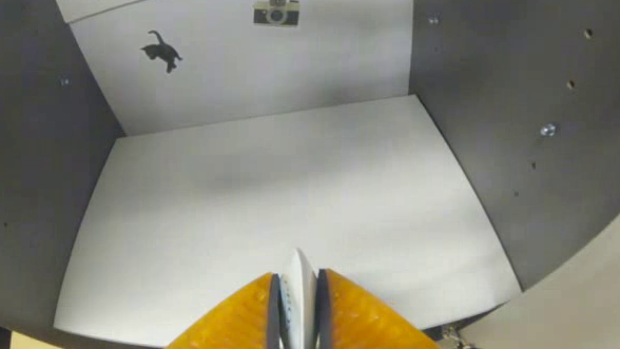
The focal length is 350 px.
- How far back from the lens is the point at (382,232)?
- Approx. 23.7 centimeters
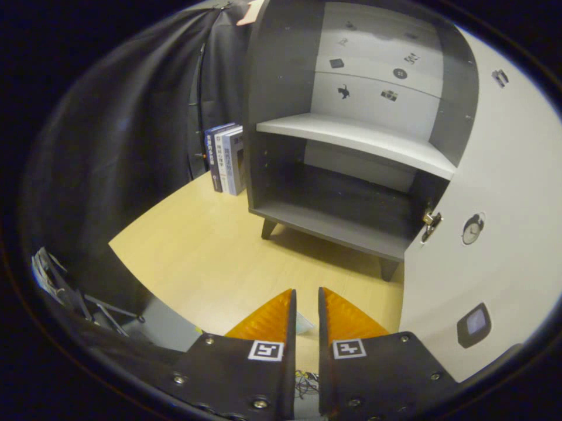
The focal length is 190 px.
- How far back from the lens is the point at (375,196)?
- Approx. 47.2 centimeters
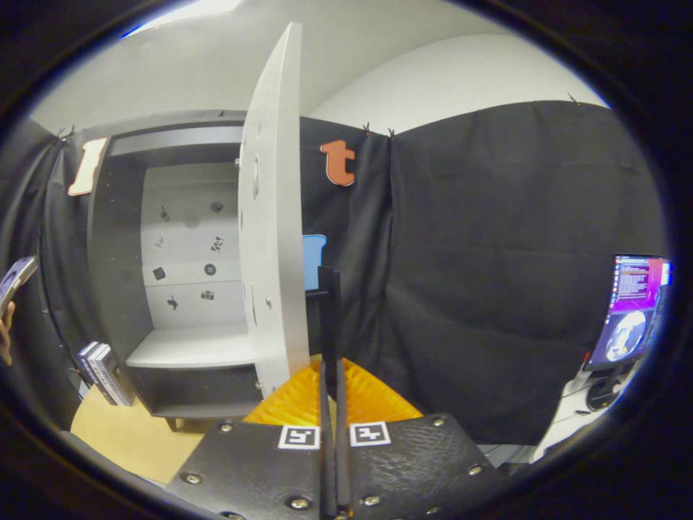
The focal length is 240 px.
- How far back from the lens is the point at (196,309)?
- Approx. 61.5 centimeters
